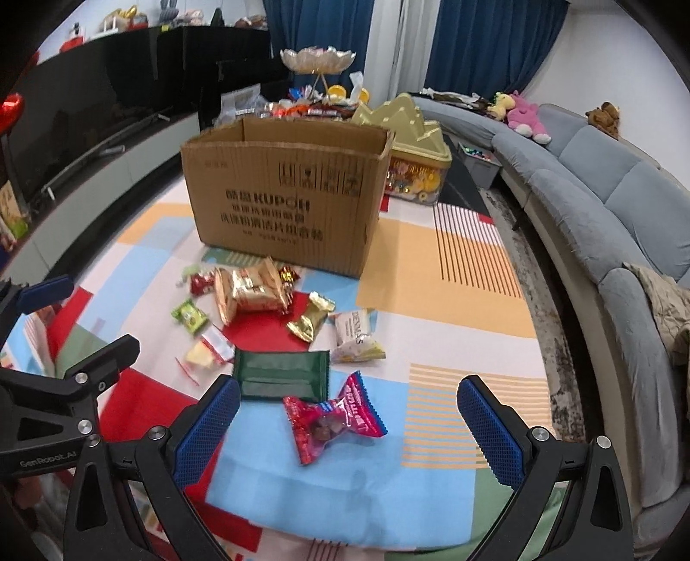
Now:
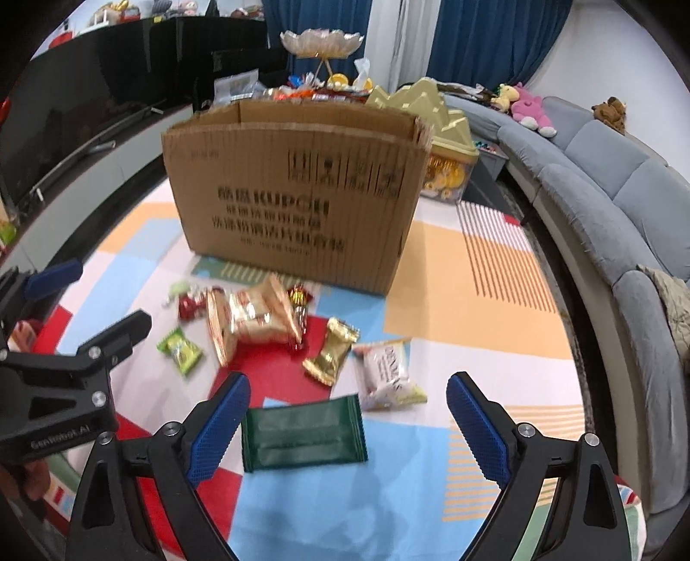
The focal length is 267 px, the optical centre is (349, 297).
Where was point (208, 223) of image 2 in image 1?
[217, 219]
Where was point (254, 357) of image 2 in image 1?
[250, 320]
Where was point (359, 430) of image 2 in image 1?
[326, 378]
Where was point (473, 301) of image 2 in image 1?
[438, 285]
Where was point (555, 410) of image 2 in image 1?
[515, 380]
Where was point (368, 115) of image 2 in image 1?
[348, 131]
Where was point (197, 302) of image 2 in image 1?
[207, 280]
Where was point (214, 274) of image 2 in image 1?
[220, 261]
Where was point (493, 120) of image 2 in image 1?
[487, 128]
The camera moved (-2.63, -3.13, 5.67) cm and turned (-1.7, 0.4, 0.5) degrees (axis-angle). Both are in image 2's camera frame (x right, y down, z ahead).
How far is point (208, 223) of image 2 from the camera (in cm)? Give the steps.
Same point in image 1: (217, 219)
Lens distortion: too large to triangulate
Depth ≈ 23.0 cm
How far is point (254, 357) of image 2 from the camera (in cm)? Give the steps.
Same point in image 1: (250, 320)
Lens distortion: small
With the camera's turn undone = (250, 320) rotated by (1.7, -0.4, -0.5) degrees = (248, 313)
Parallax in y = 313 - 357 = -44 px
Pixels from centre = 313 - 297 = 16 px
Depth = (focal length × move down - pixels from centre × move ahead) / parallax = (267 × (-3.13) - 16 × 5.67) / (-44) = (-835.71 - 90.72) / (-44) = -926.43 / (-44) = 21.1 cm
